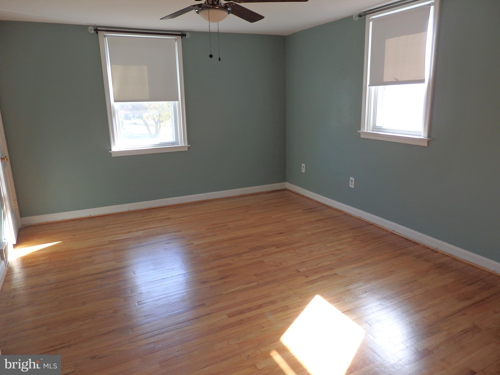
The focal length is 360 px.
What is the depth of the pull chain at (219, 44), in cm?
270.0
